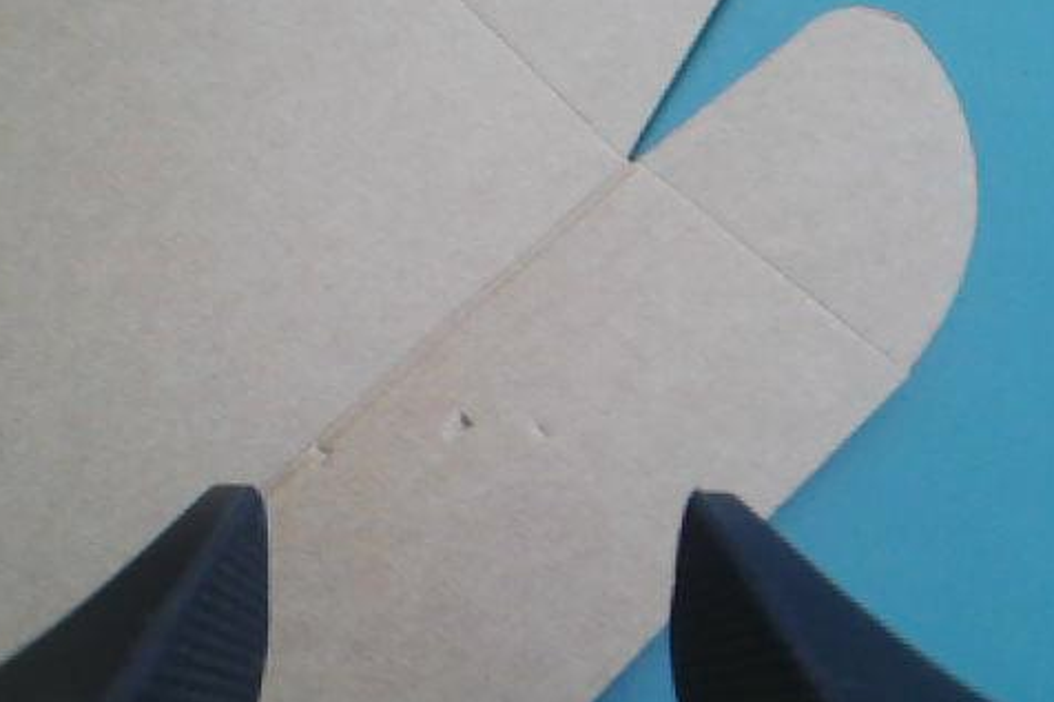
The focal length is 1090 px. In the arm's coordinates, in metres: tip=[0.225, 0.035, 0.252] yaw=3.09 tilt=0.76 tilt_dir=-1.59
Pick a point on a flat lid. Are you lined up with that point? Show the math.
Flat lid: pixel (193, 242)
Going straight down, the gripper lands at: (472, 663)
Gap right in the picture ≈ -0.082 m
Gap up in the picture ≈ 0.112 m
Picture right, in the arm's axes = (cos(yaw), sin(yaw)) = (cos(3.09), sin(3.09)) = (-0.999, 0.052)
Picture up, in the arm's axes = (-sin(yaw), cos(yaw)) = (-0.052, -0.999)
Move = gap right × picture right + gap up × picture up = -0.082 × (-0.999, 0.052) + 0.112 × (-0.052, -0.999) = (0.076, -0.116) m
Goal = tip + move = (0.225, 0.035) + (0.076, -0.116) = (0.301, -0.081) m
Length of the move = √(0.076² + (-0.116)²) = 0.139 m
Lined up (within 0.02 m)? 0.139 ≥ 0.02, so no
